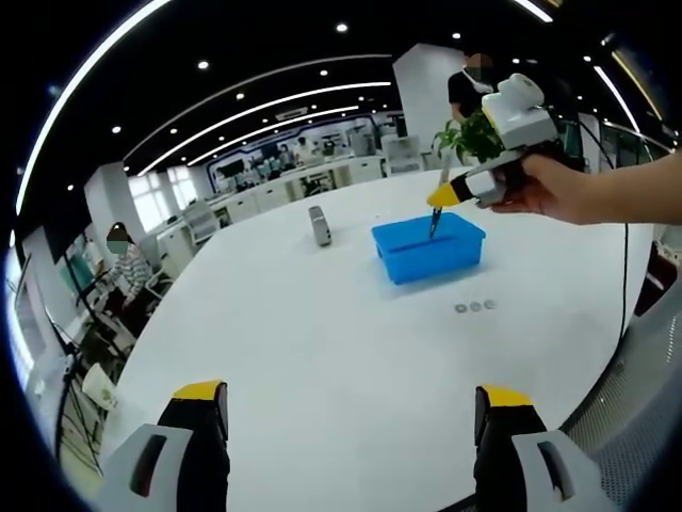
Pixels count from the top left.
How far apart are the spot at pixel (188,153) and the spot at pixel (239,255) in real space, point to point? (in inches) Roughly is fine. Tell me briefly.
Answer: Between the spot at pixel (188,153) and the spot at pixel (239,255), the distance is 247in.
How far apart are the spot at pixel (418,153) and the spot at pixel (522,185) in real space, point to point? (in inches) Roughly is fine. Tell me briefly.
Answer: Between the spot at pixel (418,153) and the spot at pixel (522,185), the distance is 121in.
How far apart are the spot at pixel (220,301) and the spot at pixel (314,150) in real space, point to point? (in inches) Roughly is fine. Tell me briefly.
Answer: Between the spot at pixel (220,301) and the spot at pixel (314,150), the distance is 208in.
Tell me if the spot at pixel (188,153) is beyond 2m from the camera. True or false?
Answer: true
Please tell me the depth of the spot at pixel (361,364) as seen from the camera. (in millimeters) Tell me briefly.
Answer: The depth of the spot at pixel (361,364) is 229mm.
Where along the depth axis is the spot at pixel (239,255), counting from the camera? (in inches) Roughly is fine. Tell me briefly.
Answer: The distance between the lens and the spot at pixel (239,255) is 23in.
